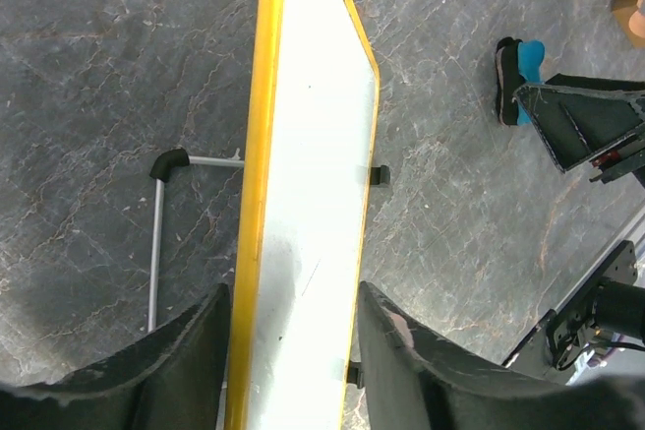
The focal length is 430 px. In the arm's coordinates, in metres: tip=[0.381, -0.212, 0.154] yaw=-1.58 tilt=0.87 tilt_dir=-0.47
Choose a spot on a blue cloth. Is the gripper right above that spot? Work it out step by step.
Blue cloth: at (532, 48)
Where the gripper would land: (289, 289)
Gap right in the image ≈ 0.308 m
Gap up in the image ≈ 0.157 m
Image right, in the arm's axes = (cos(yaw), sin(yaw)) = (cos(-1.58), sin(-1.58)) = (-0.009, -1.000)
Image up, in the arm's axes = (-sin(yaw), cos(yaw)) = (1.000, -0.009)
Move = gap right × image right + gap up × image up = 0.308 × (-0.009, -1.000) + 0.157 × (1.000, -0.009) = (0.154, -0.309) m
Goal = tip + move = (0.381, -0.212) + (0.154, -0.309) = (0.535, -0.521) m
Distance to move = √(0.154² + (-0.309)²) = 0.345 m
Lined up (within 0.02 m)? 0.345 ≥ 0.02, so no
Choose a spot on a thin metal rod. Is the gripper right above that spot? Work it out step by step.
Thin metal rod: at (159, 184)
Where the gripper would land: (289, 289)
Gap right in the image ≈ -0.016 m
Gap up in the image ≈ 0.037 m
Image right, in the arm's axes = (cos(yaw), sin(yaw)) = (cos(-1.58), sin(-1.58)) = (-0.009, -1.000)
Image up, in the arm's axes = (-sin(yaw), cos(yaw)) = (1.000, -0.009)
Move = gap right × image right + gap up × image up = -0.016 × (-0.009, -1.000) + 0.037 × (1.000, -0.009) = (0.037, 0.016) m
Goal = tip + move = (0.381, -0.212) + (0.037, 0.016) = (0.418, -0.196) m
Distance to move = √(0.037² + 0.016²) = 0.040 m
Lined up (within 0.02 m)? 0.040 ≥ 0.02, so no
